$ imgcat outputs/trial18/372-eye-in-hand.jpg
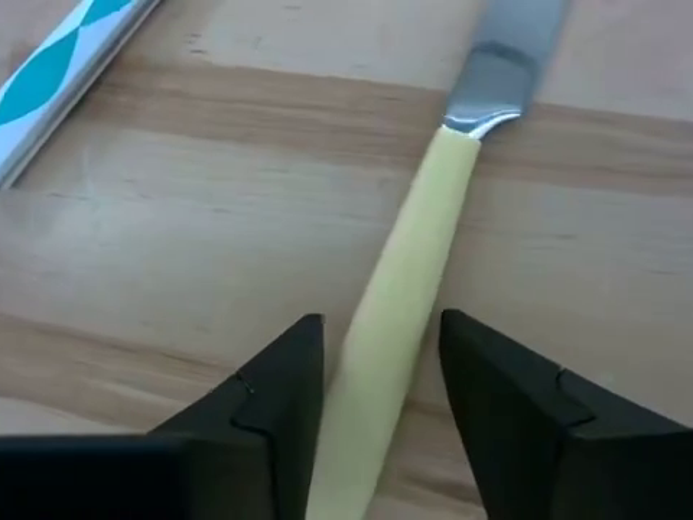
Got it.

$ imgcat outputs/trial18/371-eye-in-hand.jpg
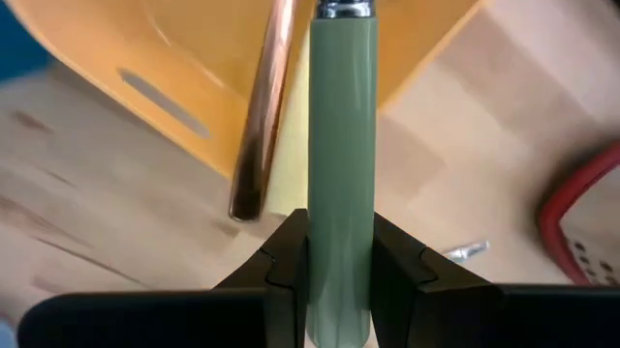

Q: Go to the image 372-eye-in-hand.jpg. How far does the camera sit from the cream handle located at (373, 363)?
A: 3.5 in, roughly.
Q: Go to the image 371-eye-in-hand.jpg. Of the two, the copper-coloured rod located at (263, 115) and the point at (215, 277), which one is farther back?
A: That's the point at (215, 277).
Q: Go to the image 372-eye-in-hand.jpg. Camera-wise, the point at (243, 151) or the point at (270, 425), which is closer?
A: The point at (270, 425).
